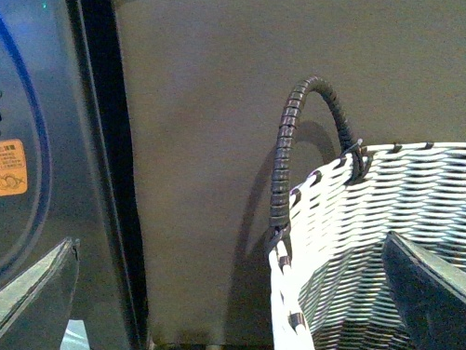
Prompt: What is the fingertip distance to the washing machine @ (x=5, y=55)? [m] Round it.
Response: 0.27 metres, roughly.

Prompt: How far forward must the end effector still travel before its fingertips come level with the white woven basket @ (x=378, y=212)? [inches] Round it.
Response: Around 9 inches to go.

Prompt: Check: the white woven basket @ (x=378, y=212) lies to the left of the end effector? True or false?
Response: False

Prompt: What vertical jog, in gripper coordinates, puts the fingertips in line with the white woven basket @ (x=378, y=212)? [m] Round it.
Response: It's 0.16 metres down in the gripper's frame.

